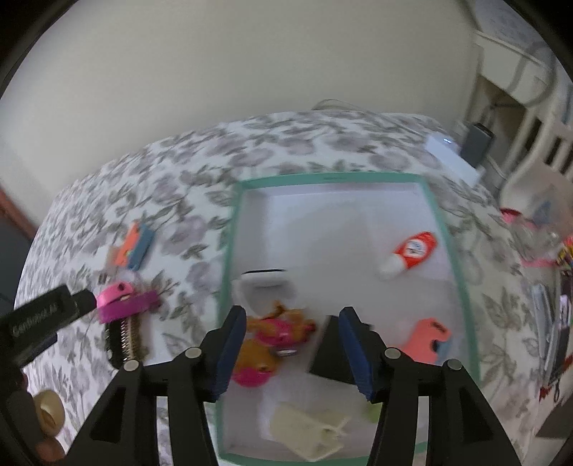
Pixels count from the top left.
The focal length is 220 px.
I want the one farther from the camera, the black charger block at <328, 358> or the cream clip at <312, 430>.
The black charger block is further away.
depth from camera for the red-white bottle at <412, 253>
About 19.5 cm.
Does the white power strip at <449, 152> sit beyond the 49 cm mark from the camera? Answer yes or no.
no
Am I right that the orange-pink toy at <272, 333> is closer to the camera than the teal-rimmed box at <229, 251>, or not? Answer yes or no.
yes
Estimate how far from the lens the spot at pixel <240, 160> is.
Close to 32.5 cm.
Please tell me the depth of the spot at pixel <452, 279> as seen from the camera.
The spot at pixel <452, 279> sits about 18.5 cm away.
